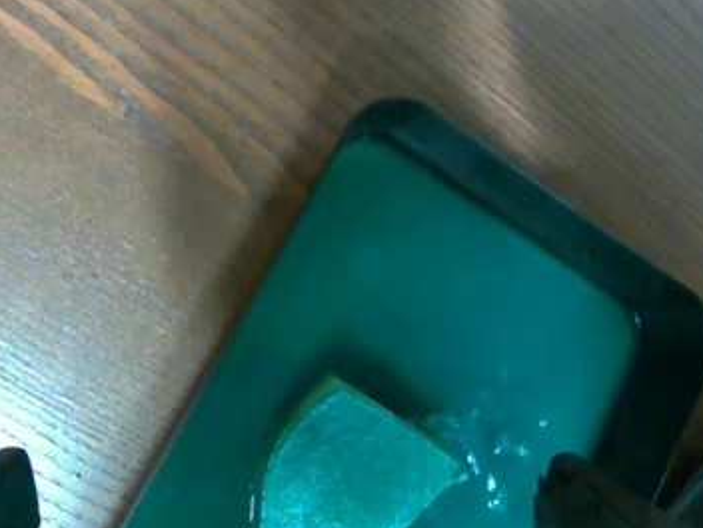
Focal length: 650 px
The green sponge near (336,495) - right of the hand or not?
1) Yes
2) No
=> 1)
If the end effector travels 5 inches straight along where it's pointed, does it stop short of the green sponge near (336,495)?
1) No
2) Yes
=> 1)
